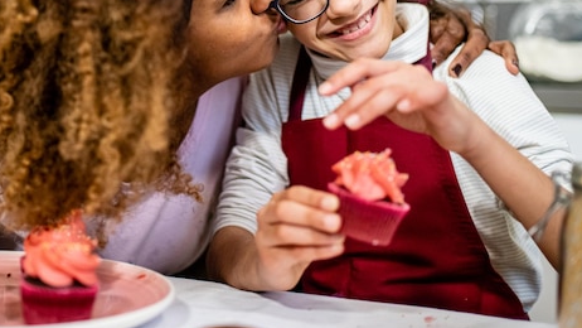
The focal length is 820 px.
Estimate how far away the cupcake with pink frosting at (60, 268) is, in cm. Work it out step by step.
Edges: (71, 215), (71, 321)
Real size ≈ 11.0 cm
Size in the image = 321 - 215 = 106 px
Depth = focal length · real size / size in the image = 820 · 11.0 / 106 = 85.1 cm
